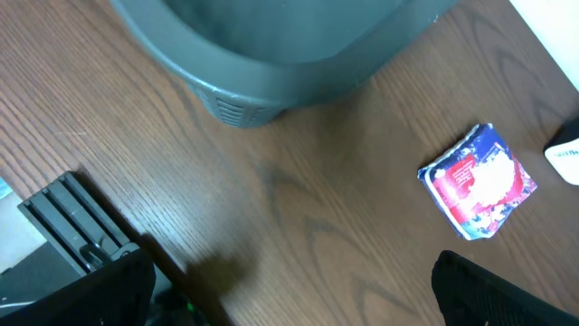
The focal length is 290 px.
Prompt: I'd like the distance from the camera to the spot at pixel <542, 211>. I need it in meters. Digits only.
Response: 0.50

Prompt: Order the spot at pixel <74, 181> and the spot at pixel <402, 125> by distance to the camera: which is closest?
Response: spot at pixel <74, 181>

Prompt: Kindly provide the distance between the spot at pixel <542, 211> and the spot at pixel <478, 101>. I need it in meters. Digits only.
Response: 0.22

Prompt: Let me know the depth of the spot at pixel <145, 137>. I need it in meters. Digits only.
Response: 0.37

Prompt: Tell me which of the spot at pixel <478, 101> and the spot at pixel <67, 166> is more distant from the lens.
Response: spot at pixel <478, 101>

Prompt: Between the spot at pixel <145, 137> and the spot at pixel <402, 125>, what's the distance (meters)? Digits only.
Response: 0.37

